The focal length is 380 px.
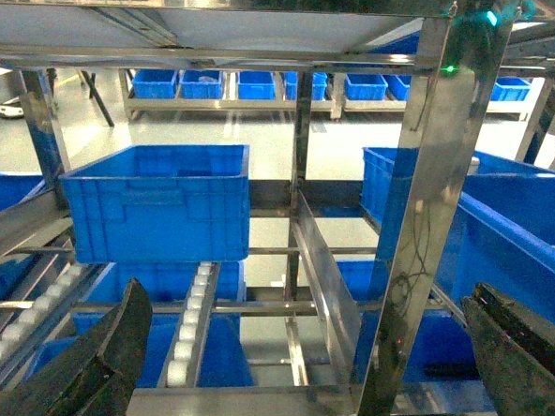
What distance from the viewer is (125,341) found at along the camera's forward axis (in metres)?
0.086

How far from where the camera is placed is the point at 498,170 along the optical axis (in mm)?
947

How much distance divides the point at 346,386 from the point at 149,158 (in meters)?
0.814

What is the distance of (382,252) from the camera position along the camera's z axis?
31.9 cm

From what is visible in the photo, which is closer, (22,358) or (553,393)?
(553,393)

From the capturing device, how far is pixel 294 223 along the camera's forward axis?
3.391 ft

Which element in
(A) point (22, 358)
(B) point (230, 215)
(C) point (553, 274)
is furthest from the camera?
(B) point (230, 215)

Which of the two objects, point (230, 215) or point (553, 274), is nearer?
point (553, 274)

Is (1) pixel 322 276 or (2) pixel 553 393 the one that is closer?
(2) pixel 553 393

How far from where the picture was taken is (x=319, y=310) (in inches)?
26.13

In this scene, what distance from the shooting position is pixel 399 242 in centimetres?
28.6

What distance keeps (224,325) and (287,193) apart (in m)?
0.406

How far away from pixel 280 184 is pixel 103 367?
102.5 centimetres

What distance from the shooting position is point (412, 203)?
27.0 centimetres

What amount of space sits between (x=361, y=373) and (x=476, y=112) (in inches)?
10.79

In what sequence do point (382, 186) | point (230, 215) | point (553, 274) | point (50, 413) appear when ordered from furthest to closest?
1. point (382, 186)
2. point (230, 215)
3. point (553, 274)
4. point (50, 413)

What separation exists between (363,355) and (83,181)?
0.521m

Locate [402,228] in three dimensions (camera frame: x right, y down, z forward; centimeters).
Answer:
(9.3, 1.5, 28.0)

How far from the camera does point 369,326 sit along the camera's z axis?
0.356m

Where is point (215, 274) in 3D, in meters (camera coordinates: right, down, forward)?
(-0.113, 0.121, 0.693)

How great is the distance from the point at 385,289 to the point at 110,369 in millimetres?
266

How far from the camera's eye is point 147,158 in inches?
40.84

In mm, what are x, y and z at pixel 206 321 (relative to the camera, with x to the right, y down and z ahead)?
(-107, 174, 575)
